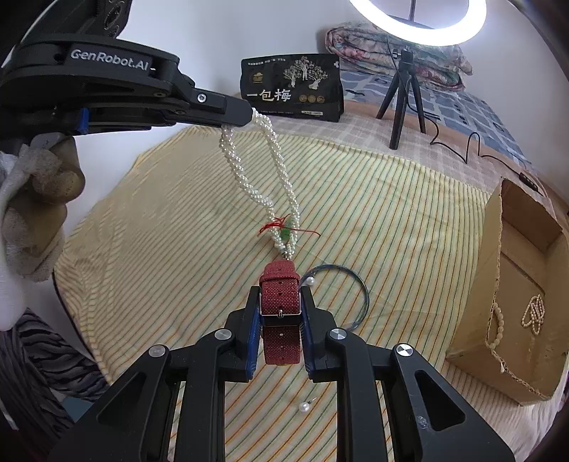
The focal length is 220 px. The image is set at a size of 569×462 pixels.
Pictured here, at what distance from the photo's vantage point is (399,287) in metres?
0.187

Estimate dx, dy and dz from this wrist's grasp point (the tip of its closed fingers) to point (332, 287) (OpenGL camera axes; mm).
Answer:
(49, -12, -71)

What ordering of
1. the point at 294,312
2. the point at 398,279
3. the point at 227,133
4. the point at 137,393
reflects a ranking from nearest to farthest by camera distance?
the point at 137,393, the point at 294,312, the point at 227,133, the point at 398,279

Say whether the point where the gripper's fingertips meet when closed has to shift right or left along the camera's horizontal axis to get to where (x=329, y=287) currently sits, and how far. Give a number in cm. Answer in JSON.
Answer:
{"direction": "right", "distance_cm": 4.6}

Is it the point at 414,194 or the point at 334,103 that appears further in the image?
the point at 334,103

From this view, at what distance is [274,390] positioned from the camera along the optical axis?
0.495ft

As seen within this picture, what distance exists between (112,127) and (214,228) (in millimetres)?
176

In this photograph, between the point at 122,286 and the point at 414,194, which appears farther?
the point at 414,194

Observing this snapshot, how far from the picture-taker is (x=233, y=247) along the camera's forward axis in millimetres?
244

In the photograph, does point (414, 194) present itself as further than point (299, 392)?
Yes

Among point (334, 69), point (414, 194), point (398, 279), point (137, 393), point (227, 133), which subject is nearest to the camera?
point (137, 393)

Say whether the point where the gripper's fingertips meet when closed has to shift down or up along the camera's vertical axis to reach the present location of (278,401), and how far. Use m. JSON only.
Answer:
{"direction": "down", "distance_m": 0.101}

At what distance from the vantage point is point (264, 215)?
0.267 meters

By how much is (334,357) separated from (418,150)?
40.3 centimetres

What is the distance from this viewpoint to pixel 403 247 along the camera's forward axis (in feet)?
0.697

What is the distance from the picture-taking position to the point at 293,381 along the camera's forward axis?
0.508ft

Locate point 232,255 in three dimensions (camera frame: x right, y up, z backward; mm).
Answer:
(-52, -21, -238)

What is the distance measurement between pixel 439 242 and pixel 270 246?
0.650ft

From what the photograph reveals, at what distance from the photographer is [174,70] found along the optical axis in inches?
2.42

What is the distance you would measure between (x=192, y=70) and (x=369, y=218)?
0.560m

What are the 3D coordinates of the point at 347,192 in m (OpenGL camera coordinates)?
(0.088, 0.057, -0.272)

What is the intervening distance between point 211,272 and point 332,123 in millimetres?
382

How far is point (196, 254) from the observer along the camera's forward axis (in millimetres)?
245

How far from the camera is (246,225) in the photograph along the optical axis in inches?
10.23

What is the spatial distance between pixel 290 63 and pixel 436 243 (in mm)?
440

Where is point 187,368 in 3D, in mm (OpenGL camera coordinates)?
(-33, -47, -63)

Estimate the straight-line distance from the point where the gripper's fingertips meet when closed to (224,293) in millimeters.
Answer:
103
